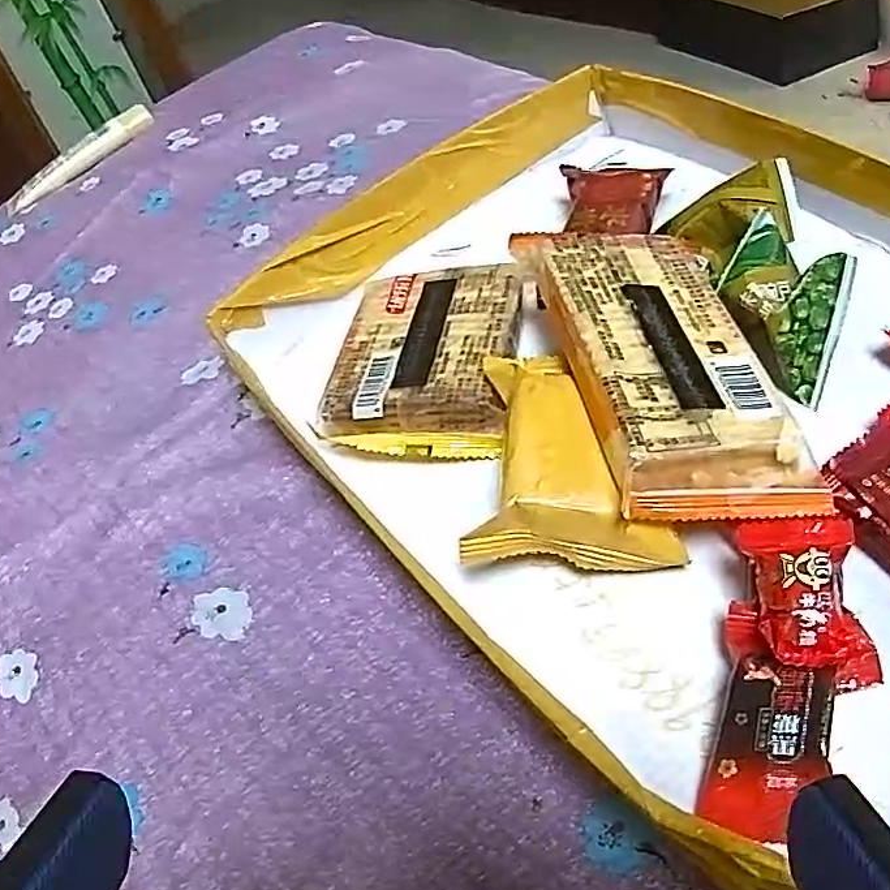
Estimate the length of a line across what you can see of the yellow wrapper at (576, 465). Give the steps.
Actual size ≈ 5.5 cm
Edges: (572, 568), (579, 391)
Apparent size = √((579 - 572)² + (568 - 391)²) = 177 px
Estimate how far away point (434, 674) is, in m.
0.241
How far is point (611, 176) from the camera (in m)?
0.304
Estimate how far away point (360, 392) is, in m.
0.289
